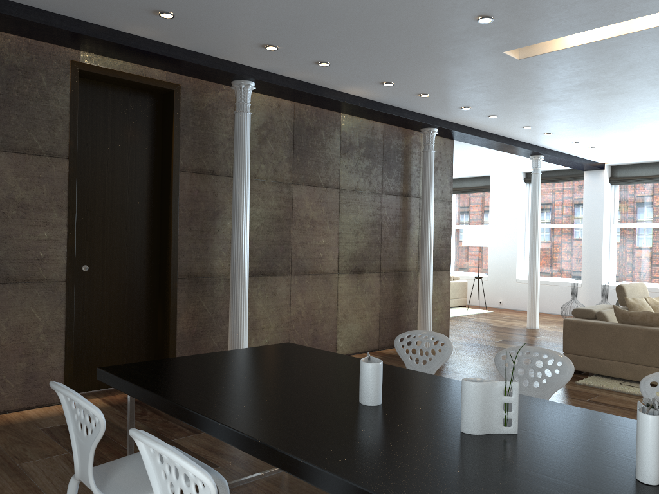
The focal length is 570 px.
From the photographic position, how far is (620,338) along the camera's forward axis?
19.1 feet

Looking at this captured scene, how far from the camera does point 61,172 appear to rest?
15.2 feet

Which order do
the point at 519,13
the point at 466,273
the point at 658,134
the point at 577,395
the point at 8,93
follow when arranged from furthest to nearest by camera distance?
the point at 466,273, the point at 658,134, the point at 577,395, the point at 8,93, the point at 519,13

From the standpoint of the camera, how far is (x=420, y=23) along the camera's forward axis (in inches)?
166

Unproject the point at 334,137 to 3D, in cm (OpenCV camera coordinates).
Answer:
(6, -128, 669)

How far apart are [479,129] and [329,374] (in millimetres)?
6099

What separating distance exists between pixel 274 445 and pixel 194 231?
393cm

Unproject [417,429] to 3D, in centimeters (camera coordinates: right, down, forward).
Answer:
(30, 62, 194)

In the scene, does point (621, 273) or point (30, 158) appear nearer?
point (30, 158)

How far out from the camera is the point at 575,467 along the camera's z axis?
1631mm

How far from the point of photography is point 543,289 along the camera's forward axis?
11.9m

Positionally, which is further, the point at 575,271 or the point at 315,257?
the point at 575,271

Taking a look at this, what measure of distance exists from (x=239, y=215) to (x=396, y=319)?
9.71ft

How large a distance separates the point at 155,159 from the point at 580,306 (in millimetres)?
8362

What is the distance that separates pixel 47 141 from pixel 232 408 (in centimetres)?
337

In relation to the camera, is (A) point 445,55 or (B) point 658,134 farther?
(B) point 658,134

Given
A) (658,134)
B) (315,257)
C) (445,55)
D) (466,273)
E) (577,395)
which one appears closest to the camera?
(445,55)

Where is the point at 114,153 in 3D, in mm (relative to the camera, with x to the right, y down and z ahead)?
(-1938, -845, 5153)

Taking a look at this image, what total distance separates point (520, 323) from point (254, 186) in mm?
6332

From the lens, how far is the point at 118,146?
5172 mm

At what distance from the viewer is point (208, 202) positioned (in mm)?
5550

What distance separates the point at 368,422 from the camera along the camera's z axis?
2.00 metres

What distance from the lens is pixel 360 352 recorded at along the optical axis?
7059 mm
